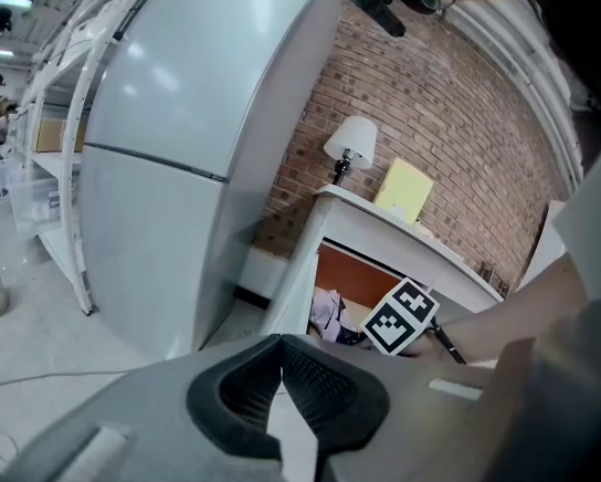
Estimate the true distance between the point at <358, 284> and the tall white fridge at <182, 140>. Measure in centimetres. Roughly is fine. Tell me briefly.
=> Around 48 centimetres.
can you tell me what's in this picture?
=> a tilted fisheye view past a black-tipped gripper shows a big grey-white fridge, a white piece of furniture with a lamp on top, a brick wall, and someone's arm by a cube with black and white markers.
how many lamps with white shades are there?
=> just one
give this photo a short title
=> gripper view of a tilted room
